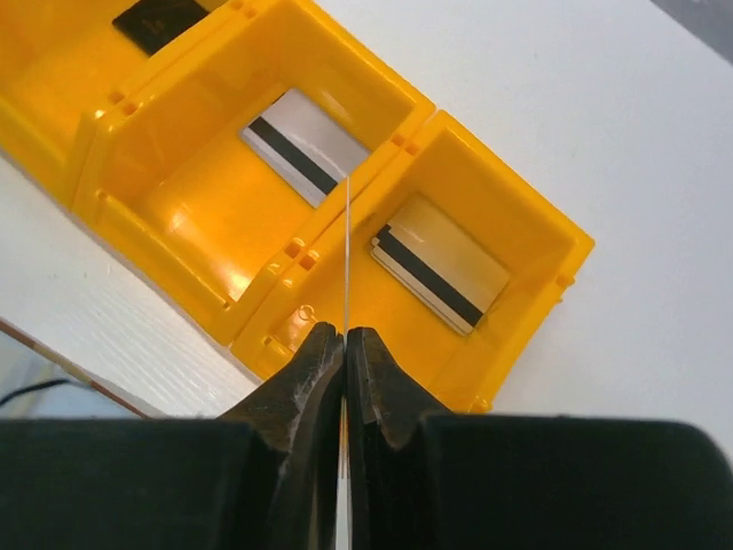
In this image, the depth of the spot at [408, 108] is roughly twenty-nine centimetres.
Looking through the camera, the spot at [510, 37] is about forty-one centimetres away.
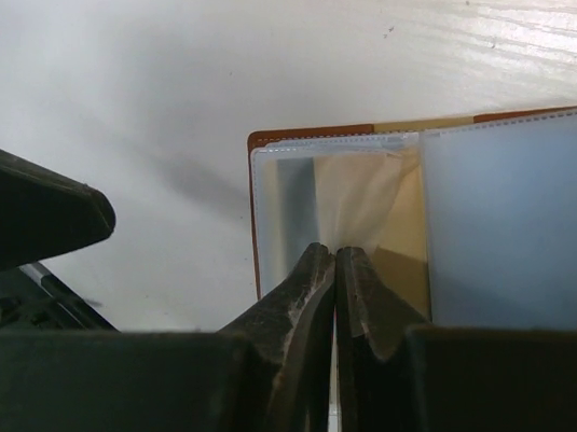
In this image, the depth of the spot at [376, 324] is roughly eight centimetres.
Looking through the camera, the spot at [436, 35] is about fourteen centimetres away.
